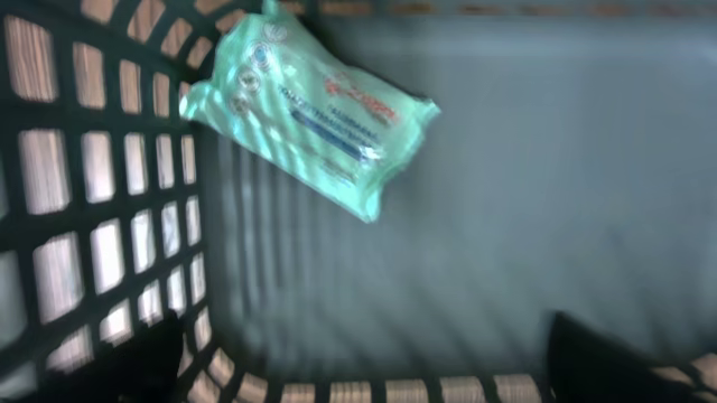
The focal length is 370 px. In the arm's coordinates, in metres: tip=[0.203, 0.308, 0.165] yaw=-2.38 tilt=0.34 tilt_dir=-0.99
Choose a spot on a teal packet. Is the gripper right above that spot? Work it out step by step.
Teal packet: at (315, 115)
Going straight down, the gripper lands at: (344, 225)
Offset right in the image ≈ -0.017 m
Offset up in the image ≈ 0.067 m
Image right, in the arm's axes = (cos(yaw), sin(yaw)) = (cos(-2.38), sin(-2.38)) = (-0.724, -0.690)
Image up, in the arm's axes = (-sin(yaw), cos(yaw)) = (0.690, -0.724)
Move = offset right × image right + offset up × image up = -0.017 × (-0.724, -0.690) + 0.067 × (0.690, -0.724) = (0.059, -0.037) m
New position = tip + move = (0.203, 0.308) + (0.059, -0.037) = (0.262, 0.271) m
Distance to move = √(0.059² + (-0.037)²) = 0.070 m
Lined up (within 0.02 m)? 0.070 ≥ 0.02, so no
